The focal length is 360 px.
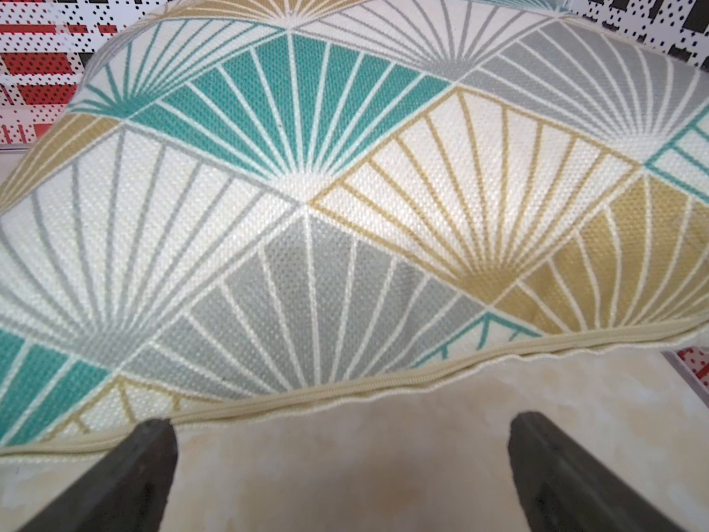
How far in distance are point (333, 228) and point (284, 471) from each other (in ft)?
0.43

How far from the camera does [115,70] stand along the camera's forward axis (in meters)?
0.15

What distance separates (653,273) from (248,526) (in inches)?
7.77

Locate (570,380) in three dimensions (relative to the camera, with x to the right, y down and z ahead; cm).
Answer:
(13.3, 6.5, 23.5)

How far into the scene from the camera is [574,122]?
13.8 centimetres

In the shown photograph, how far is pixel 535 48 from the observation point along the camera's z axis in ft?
0.50

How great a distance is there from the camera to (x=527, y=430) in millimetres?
97

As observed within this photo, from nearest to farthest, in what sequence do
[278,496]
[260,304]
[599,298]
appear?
[260,304] < [599,298] < [278,496]

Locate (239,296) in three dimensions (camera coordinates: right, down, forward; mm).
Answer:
(-38, 9, 118)

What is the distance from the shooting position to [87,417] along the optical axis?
0.12m

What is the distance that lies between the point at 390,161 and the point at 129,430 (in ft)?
0.41

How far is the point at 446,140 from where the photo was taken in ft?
0.44

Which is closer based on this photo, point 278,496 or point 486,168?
point 486,168

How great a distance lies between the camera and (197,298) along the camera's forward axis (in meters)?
0.12

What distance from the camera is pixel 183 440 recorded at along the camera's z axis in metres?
0.20

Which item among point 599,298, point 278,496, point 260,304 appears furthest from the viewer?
point 278,496

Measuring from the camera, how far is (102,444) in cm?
12.5

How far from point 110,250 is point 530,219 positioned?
0.14 meters

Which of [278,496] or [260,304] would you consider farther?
[278,496]

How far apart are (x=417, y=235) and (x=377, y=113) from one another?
0.05 metres

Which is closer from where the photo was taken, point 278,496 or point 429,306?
point 429,306

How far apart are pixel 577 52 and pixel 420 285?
0.12 metres

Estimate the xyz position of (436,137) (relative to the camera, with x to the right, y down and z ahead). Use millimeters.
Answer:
(30, -45, 133)
